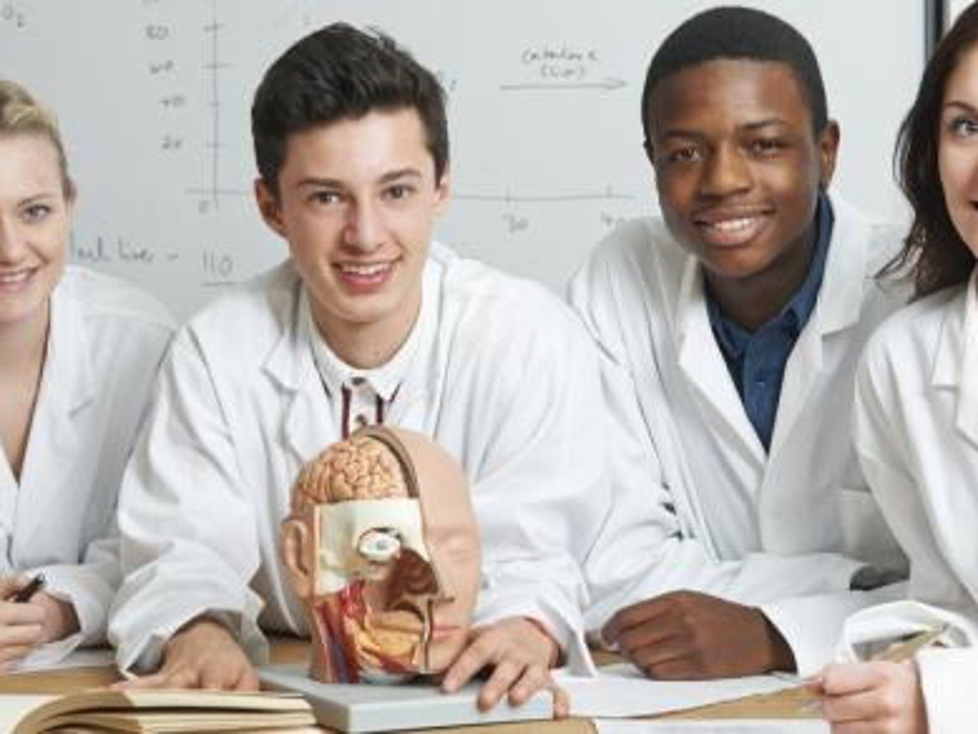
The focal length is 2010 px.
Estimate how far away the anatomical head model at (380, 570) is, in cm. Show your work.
Opposite edges: (380, 425), (380, 683)
Real size ≈ 23.6 cm
Apparent size = 683 - 425 = 258 px
Distance = focal length × real size / apparent size = 2010 × 23.6 / 258 = 183.9 cm
